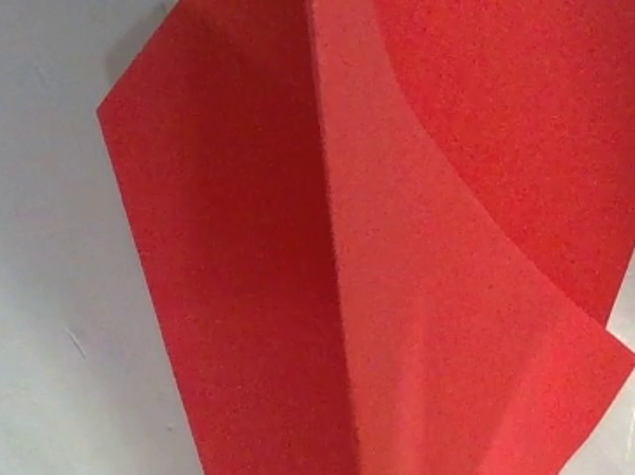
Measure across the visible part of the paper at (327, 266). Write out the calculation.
Actual size ≈ 8.8 cm
Endpoints: (130, 217), (614, 338)
Apparent size = √((614 − 130)² + (338 − 217)²) = 499 px
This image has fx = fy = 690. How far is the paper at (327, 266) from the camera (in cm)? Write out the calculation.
Depth = focal length × actual size / apparent size = 690 × 8.8 / 499 = 12.2 cm
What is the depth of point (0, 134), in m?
0.119
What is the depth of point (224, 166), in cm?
12.2
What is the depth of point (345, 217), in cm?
12.0
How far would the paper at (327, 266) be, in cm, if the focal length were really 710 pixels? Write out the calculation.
Depth = focal length × actual size / apparent size = 710 × 8.8 / 499 = 12.5 cm
